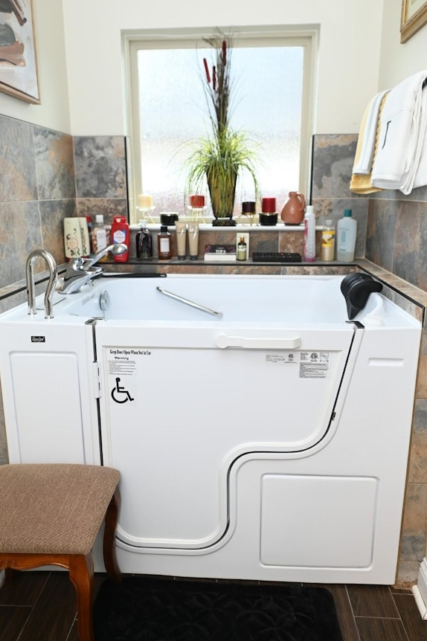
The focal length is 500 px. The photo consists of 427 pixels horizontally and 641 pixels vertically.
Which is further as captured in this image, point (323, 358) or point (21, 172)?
point (21, 172)

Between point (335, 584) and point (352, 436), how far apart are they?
1.78 feet

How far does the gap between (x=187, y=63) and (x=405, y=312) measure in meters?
1.81

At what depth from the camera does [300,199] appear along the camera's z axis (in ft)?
8.34

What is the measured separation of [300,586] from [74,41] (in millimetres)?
2583

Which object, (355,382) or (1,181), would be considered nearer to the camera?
(355,382)

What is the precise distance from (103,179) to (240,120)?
2.61 ft

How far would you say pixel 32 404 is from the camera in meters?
1.62

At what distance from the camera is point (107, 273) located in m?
2.36

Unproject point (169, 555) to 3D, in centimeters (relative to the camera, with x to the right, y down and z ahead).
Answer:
(-15, 79, 169)

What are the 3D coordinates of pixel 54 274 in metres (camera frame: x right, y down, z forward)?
(-0.50, -0.15, 1.56)

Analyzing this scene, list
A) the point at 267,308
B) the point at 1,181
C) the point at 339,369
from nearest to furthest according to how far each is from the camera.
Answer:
the point at 339,369
the point at 1,181
the point at 267,308

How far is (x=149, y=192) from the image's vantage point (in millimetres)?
2765

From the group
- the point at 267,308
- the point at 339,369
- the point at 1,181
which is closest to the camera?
the point at 339,369

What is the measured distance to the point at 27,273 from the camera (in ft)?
5.17

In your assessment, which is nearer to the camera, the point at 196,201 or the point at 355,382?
the point at 355,382

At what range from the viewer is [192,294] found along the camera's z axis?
2361 millimetres

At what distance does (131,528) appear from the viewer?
1678mm

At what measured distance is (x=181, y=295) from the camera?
2365 mm

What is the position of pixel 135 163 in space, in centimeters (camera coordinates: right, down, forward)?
(-42, -86, 271)

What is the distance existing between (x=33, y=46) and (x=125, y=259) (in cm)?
99

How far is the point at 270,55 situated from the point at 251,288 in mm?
1246

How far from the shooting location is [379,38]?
7.68 ft
